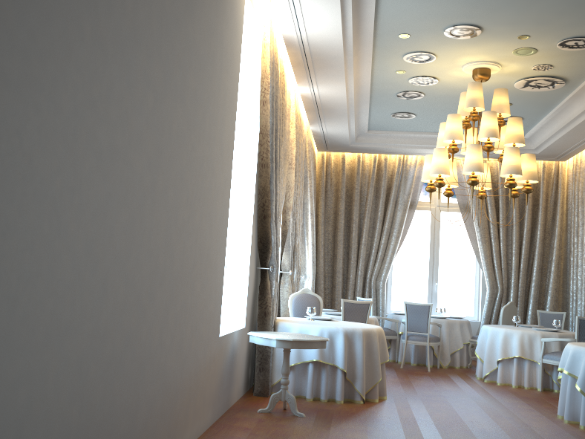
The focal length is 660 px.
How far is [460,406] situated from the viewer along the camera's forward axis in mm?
7823

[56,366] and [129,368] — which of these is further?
[129,368]

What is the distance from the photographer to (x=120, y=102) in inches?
127

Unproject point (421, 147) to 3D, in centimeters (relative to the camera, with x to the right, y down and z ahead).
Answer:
(252, -142, 1302)

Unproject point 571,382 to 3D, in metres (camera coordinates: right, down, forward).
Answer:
(3.03, 1.78, 7.36)

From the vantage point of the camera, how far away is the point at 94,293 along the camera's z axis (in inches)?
120

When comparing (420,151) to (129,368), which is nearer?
(129,368)

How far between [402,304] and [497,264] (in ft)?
23.6

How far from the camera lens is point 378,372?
771 cm

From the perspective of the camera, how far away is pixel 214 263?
5.57 m

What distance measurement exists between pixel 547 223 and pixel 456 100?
4406mm

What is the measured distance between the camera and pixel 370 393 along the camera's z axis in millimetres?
7702

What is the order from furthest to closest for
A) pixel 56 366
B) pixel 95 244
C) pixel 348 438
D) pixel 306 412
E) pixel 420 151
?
pixel 420 151
pixel 306 412
pixel 348 438
pixel 95 244
pixel 56 366

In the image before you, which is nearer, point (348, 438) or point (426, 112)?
point (348, 438)

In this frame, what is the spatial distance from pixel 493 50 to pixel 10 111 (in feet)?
23.5

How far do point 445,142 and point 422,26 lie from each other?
168 cm

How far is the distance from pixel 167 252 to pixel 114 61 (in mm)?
1445

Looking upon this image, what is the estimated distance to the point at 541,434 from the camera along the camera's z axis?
6.61 metres

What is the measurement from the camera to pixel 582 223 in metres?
12.5

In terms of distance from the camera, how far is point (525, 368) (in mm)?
9846

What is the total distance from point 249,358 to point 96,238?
5001mm

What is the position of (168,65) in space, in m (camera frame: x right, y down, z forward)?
(-0.76, -0.94, 3.98)

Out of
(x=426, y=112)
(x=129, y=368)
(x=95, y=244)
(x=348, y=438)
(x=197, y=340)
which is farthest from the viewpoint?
(x=426, y=112)
